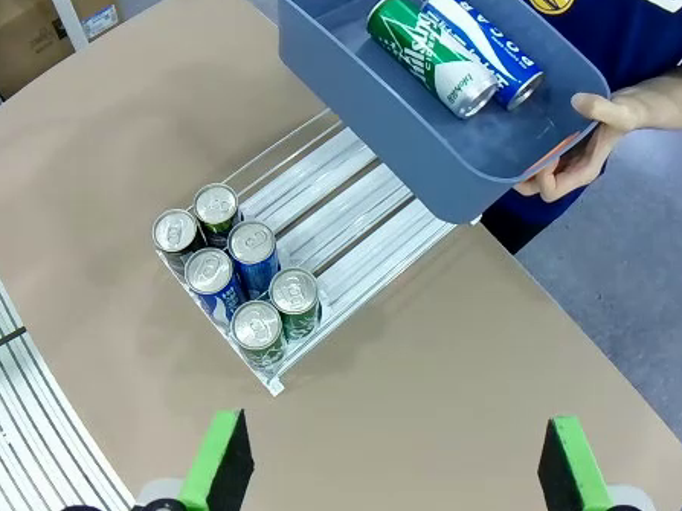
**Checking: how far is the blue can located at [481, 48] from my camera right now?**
0.468 m

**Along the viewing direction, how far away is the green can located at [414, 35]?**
0.473 m

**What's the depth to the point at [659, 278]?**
1.749 m

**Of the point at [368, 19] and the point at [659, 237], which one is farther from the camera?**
The point at [659, 237]

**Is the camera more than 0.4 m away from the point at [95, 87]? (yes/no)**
Yes

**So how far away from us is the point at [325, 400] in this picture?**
0.661 m

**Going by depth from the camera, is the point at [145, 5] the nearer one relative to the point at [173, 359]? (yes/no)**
No

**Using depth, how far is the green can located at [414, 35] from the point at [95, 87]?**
0.602 m

